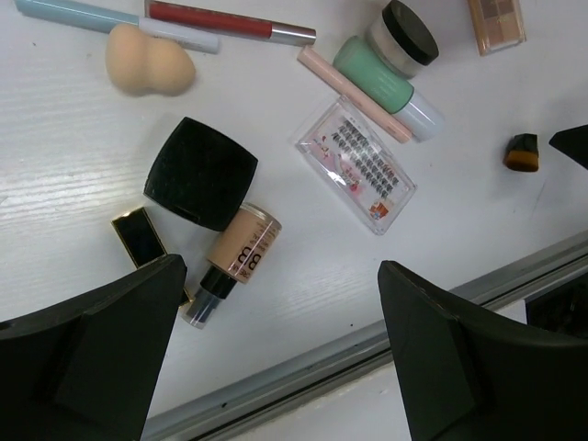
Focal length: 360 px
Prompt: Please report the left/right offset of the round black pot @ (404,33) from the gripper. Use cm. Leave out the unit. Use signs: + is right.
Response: +9.4

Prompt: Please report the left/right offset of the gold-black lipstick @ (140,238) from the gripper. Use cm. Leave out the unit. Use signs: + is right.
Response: -9.7

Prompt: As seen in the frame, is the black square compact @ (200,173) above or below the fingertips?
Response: above

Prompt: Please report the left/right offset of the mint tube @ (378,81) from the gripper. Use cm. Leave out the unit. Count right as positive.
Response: +7.6

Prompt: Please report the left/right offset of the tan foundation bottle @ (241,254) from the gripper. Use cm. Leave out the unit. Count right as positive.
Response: -3.2

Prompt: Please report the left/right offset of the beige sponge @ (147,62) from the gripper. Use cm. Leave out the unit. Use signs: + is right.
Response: -8.8

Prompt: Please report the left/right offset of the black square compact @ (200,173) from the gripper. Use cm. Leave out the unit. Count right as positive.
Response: -6.1

